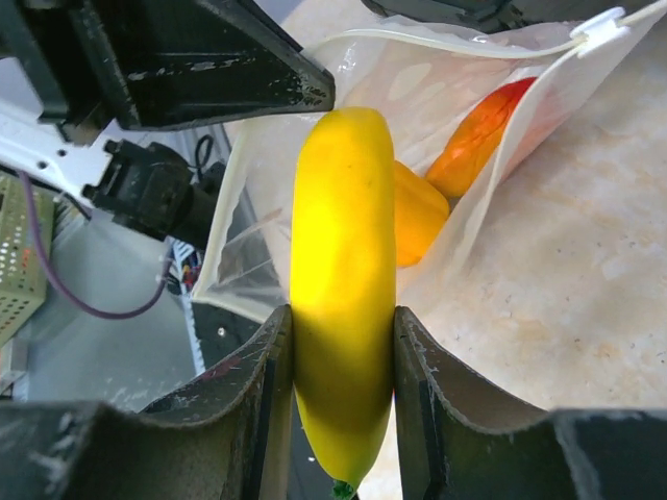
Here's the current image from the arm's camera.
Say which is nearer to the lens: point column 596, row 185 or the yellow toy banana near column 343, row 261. the yellow toy banana near column 343, row 261
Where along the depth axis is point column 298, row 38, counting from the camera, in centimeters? 59.9 cm
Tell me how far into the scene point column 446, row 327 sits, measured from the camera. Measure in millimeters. 345 mm
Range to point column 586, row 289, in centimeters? 29.3 cm
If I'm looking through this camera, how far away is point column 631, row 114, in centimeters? 31.2 cm
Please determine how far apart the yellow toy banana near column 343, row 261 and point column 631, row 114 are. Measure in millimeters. 295 mm
